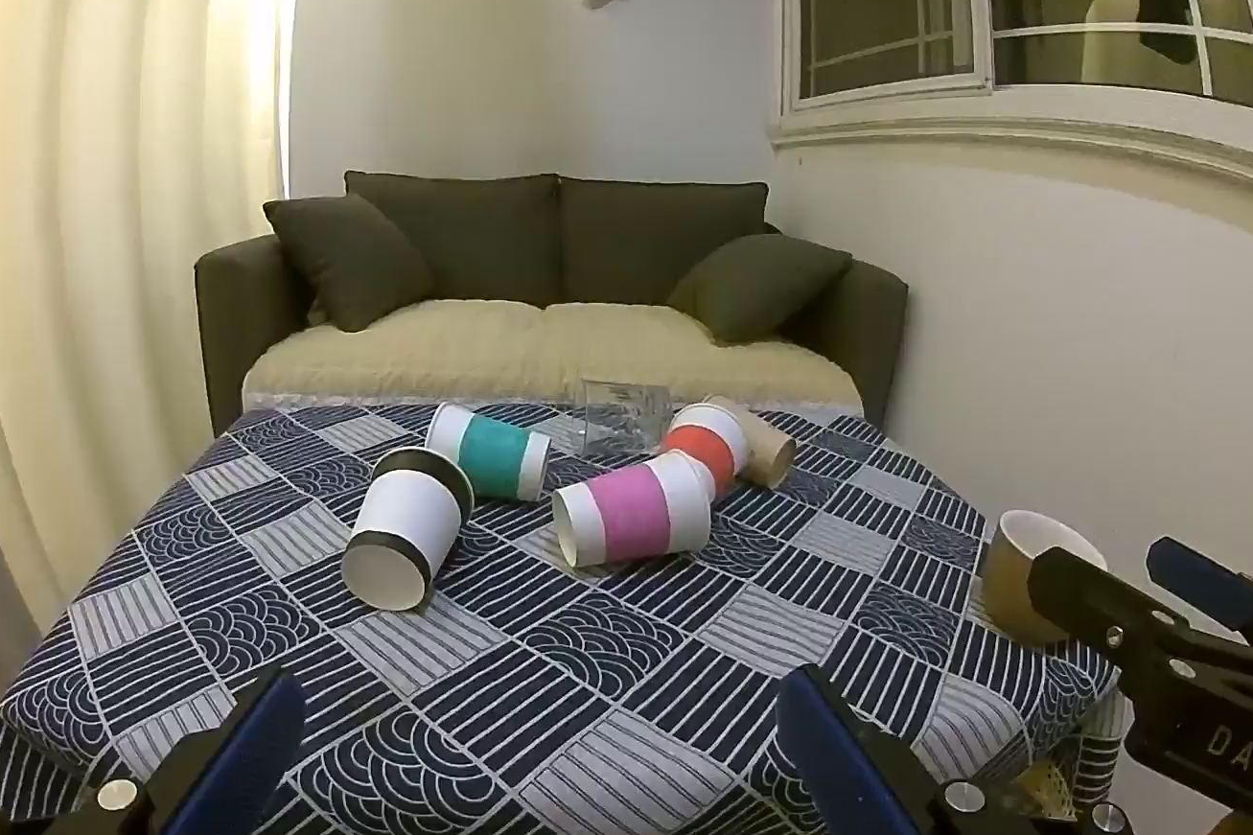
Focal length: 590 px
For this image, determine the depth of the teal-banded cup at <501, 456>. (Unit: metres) 0.452 m
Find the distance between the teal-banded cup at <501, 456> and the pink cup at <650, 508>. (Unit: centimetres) 13.1 cm
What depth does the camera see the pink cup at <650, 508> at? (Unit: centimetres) 37.8 cm
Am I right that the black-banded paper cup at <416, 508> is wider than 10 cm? no
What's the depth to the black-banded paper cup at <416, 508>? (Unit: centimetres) 35.9 cm
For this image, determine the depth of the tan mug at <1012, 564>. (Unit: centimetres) 31.1 cm
